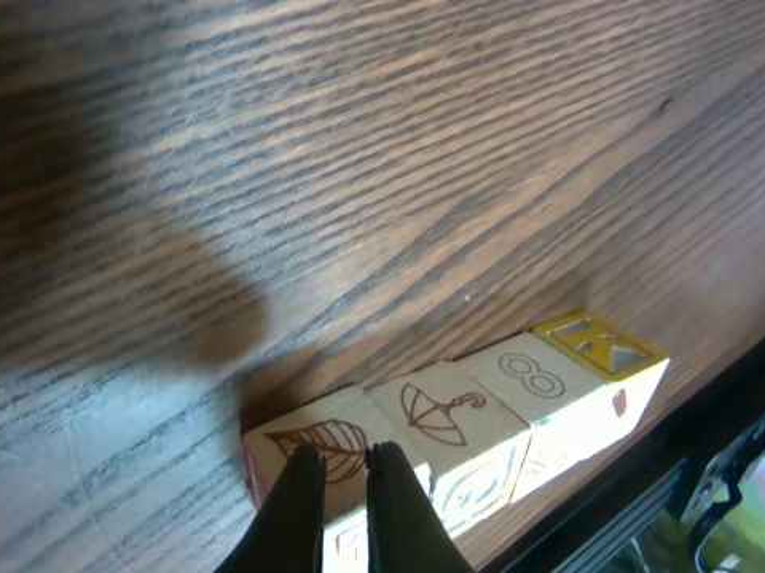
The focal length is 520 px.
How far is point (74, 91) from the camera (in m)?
0.068
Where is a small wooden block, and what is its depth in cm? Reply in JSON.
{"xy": [459, 427], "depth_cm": 12.3}
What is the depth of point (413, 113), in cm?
9.7
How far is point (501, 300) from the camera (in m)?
0.143
